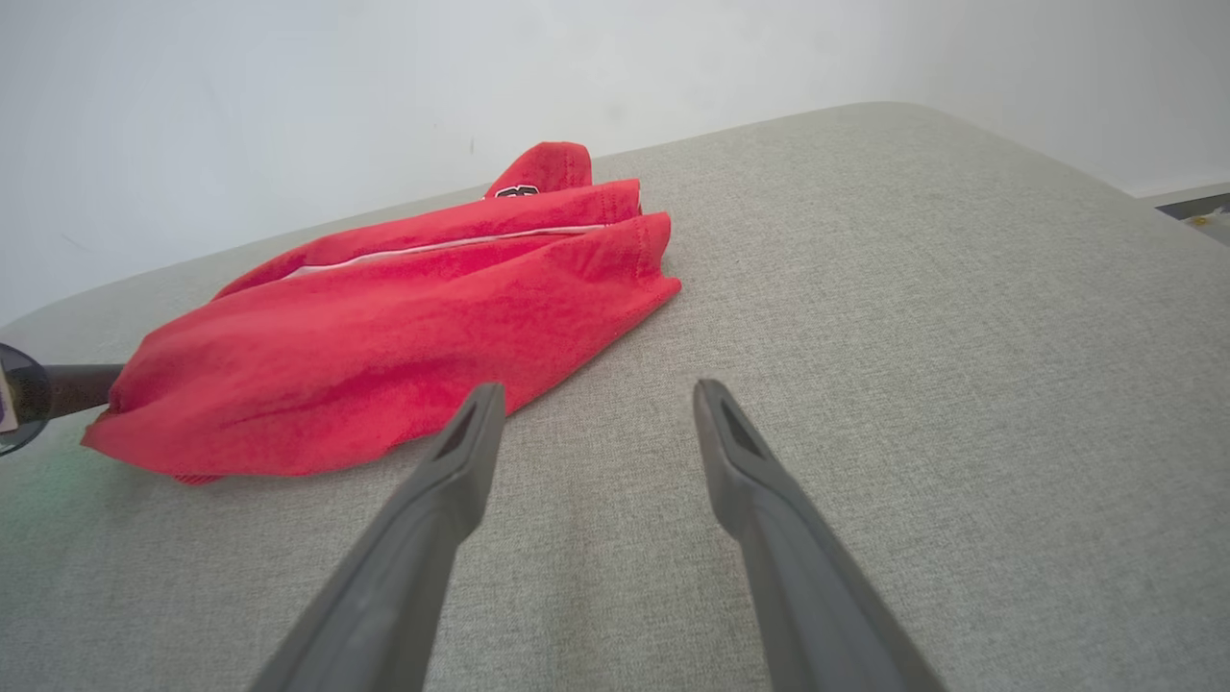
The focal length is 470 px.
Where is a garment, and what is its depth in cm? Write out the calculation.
Position in the image: (384, 317)
Endpoints: (107, 456), (669, 217)
Size in pixels = √((669 − 107)² + (456 − 217)²) = 611 px
Physical size ≈ 26.8 cm
Distance from the camera = focal length × physical size ÷ size in pixels = 470 × 26.8 ÷ 611 = 20.6 cm
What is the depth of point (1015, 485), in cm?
15.6
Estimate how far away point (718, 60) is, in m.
0.536
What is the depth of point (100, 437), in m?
0.186
